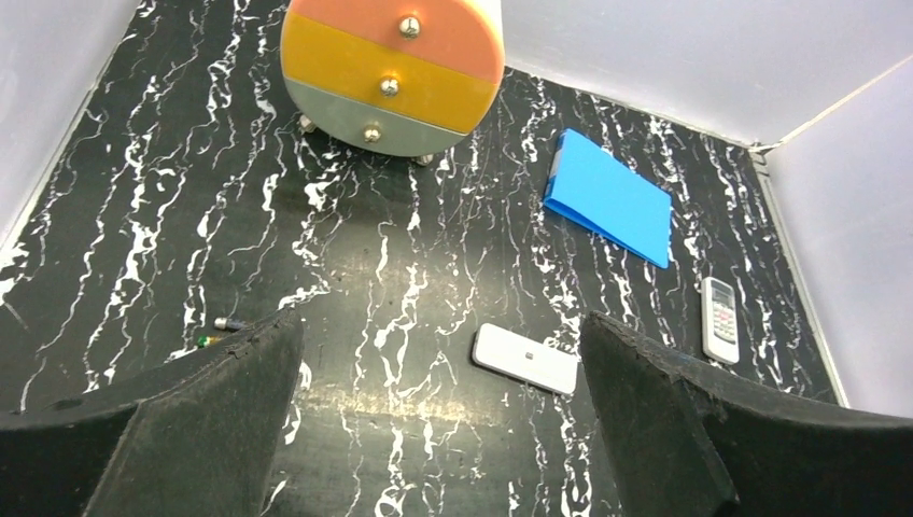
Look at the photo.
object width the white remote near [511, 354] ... 4.8 centimetres.
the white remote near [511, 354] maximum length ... 13.4 centimetres.
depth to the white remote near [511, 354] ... 54.2 centimetres.
